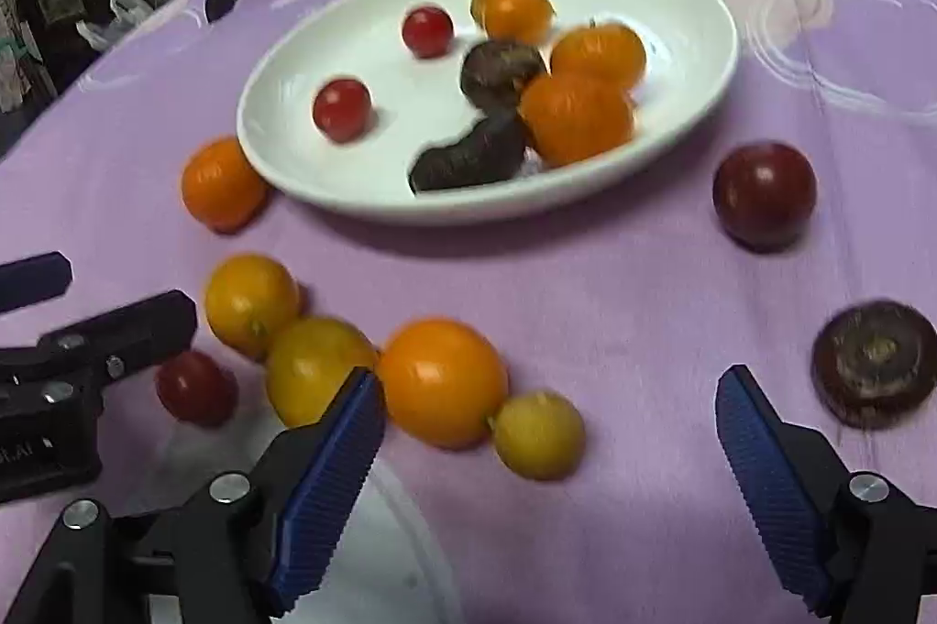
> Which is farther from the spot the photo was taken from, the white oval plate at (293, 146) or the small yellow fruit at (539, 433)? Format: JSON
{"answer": "white oval plate"}
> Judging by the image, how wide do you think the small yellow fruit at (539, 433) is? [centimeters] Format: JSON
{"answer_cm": 2.6}
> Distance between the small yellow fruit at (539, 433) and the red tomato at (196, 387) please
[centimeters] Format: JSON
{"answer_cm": 12.2}
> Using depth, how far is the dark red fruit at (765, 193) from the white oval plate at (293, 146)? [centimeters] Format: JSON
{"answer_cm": 21.7}
